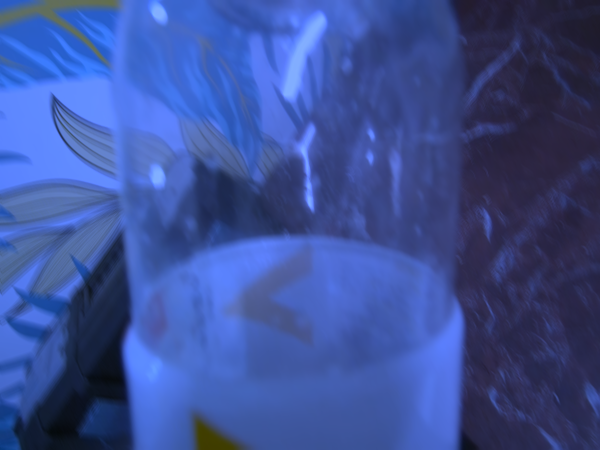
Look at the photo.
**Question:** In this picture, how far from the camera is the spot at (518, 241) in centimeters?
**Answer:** 25.7 cm

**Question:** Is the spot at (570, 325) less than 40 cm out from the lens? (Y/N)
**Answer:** Y

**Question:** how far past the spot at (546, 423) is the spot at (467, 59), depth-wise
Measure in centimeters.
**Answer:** 19.9 cm

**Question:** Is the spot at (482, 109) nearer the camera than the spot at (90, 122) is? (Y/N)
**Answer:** Y

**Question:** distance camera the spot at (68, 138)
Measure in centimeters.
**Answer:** 39.4 cm

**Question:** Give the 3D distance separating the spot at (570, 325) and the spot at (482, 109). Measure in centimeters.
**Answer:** 26.6 cm

